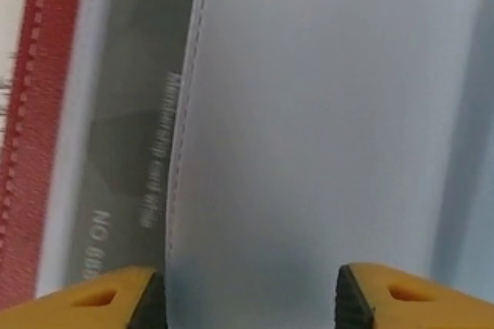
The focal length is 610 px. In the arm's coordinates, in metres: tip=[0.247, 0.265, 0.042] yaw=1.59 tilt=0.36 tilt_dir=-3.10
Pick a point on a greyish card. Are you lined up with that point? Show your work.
Greyish card: pixel (131, 123)
Spot straight below the gripper: (251, 274)
Offset right in the picture ~ -0.023 m
Offset up in the picture ~ 0.022 m
Picture right, in the arm's axes = (cos(yaw), sin(yaw)) = (cos(1.59), sin(1.59)) = (-0.019, 1.000)
Picture up, in the arm's axes = (-sin(yaw), cos(yaw)) = (-1.000, -0.019)
Move = offset right * picture right + offset up * picture up = -0.023 * (-0.019, 1.000) + 0.022 * (-1.000, -0.019) = (-0.022, -0.023) m
Target = tip + move = (0.247, 0.265) + (-0.022, -0.023) = (0.225, 0.242) m
Length of the move = sqrt((-0.022)**2 + (-0.023)**2) = 0.032 m
Lined up (within 0.02 m)? 0.032 >= 0.02, so no
